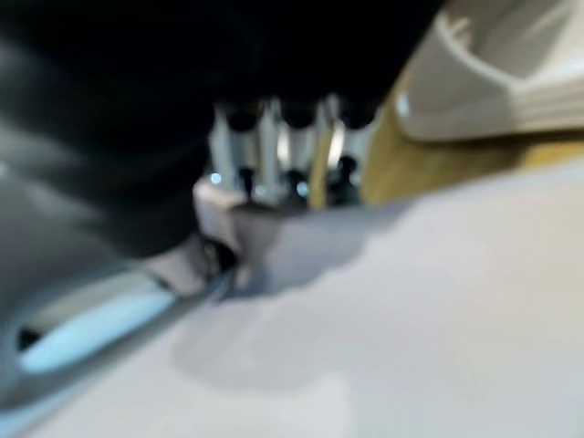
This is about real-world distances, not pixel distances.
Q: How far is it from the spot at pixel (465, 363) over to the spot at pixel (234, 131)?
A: 10.7 cm
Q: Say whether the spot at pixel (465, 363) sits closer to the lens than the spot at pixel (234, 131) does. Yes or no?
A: yes
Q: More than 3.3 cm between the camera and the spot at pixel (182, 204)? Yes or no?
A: yes
